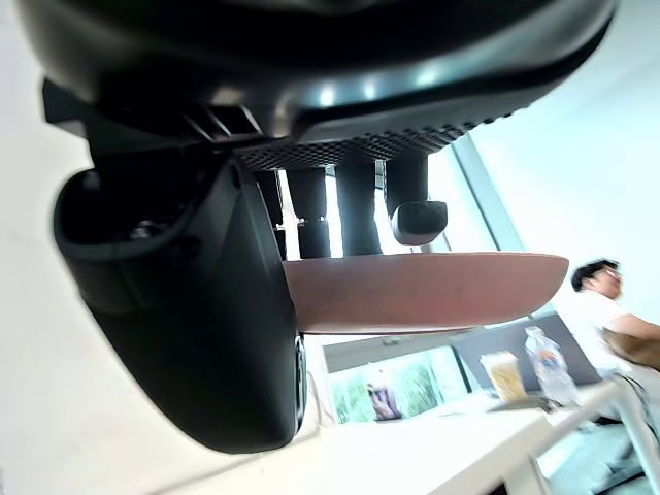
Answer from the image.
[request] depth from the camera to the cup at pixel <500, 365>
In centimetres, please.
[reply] 78.3
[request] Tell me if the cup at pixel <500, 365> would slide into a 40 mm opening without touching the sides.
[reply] no
